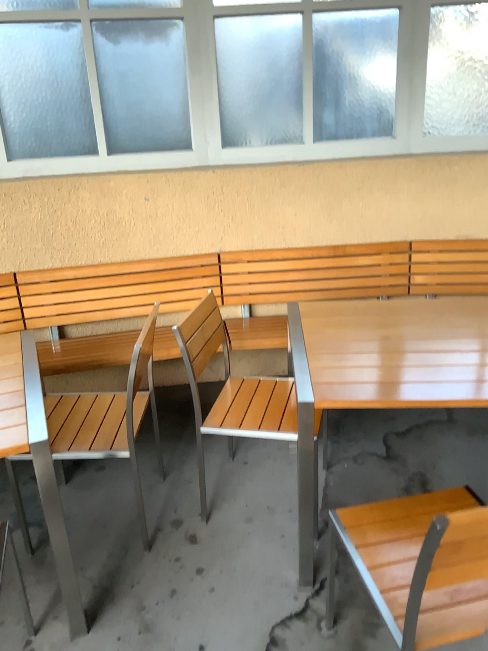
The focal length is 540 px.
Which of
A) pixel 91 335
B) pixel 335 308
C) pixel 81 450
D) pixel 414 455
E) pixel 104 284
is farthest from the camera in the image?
pixel 104 284

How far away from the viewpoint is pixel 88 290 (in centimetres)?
291

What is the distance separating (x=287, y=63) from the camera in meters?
2.92

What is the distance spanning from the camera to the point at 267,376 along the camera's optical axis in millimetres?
3084

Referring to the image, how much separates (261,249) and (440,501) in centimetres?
182

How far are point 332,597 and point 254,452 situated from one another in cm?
91

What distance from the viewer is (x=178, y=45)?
285 centimetres

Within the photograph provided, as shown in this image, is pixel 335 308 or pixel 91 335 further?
pixel 91 335

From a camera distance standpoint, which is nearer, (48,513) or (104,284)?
(48,513)

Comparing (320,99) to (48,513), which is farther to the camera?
(320,99)

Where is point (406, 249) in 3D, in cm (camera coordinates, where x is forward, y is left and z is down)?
(306, -93, -39)

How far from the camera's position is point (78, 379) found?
9.22ft

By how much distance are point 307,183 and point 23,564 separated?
2.26m

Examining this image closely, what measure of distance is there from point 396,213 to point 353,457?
139 centimetres

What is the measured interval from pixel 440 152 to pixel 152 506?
2.37m

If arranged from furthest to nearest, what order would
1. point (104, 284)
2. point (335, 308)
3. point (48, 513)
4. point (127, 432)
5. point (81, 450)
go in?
point (104, 284), point (335, 308), point (127, 432), point (81, 450), point (48, 513)

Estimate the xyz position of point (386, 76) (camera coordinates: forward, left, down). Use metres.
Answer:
(2.96, -0.79, -1.33)

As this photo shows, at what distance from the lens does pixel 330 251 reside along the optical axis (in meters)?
3.08

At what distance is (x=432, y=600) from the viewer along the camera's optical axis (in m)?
1.24

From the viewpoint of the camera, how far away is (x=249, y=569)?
1.94 meters

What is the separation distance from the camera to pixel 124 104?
290cm

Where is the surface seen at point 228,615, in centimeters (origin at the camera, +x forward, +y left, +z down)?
(177, 5, 98)

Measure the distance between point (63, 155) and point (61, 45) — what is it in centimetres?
53
